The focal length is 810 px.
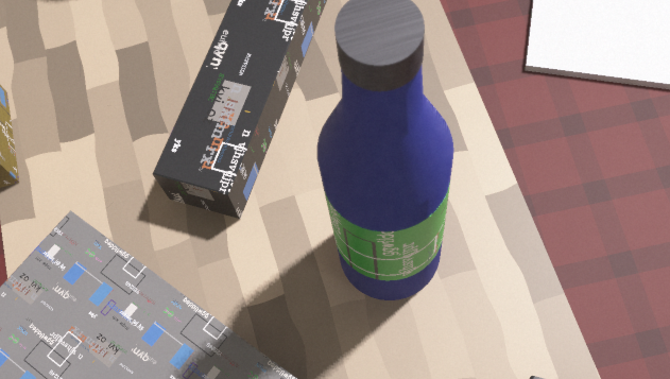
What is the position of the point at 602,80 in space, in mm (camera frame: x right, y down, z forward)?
(173, -71, 514)

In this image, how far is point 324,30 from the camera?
21.41 inches

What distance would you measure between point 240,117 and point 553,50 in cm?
20.8

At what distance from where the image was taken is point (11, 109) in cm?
53.7

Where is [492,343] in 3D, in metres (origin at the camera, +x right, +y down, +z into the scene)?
(0.088, 0.087, 0.453)

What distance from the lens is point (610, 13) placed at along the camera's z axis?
0.527 meters

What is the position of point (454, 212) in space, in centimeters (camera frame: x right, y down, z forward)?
(7.2, 1.4, 48.5)

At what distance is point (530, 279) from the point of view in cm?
46.5

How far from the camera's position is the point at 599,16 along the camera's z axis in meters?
0.526

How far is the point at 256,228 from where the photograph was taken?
1.611ft

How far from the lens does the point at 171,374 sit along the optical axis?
0.434 metres

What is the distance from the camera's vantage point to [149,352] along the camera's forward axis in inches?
17.30

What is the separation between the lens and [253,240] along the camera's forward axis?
48.8cm

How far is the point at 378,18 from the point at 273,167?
0.812 feet
